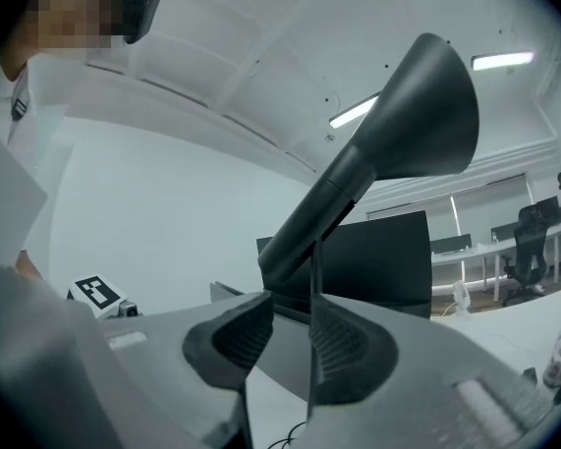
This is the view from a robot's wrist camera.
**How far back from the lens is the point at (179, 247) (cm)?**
about 134.6 centimetres

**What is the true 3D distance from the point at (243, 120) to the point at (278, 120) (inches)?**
about 26.4 inches

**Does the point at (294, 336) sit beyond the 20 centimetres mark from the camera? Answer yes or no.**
yes

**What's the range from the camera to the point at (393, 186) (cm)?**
about 220.4 centimetres

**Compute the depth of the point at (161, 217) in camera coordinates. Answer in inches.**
about 50.4 inches

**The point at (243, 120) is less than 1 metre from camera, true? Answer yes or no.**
no

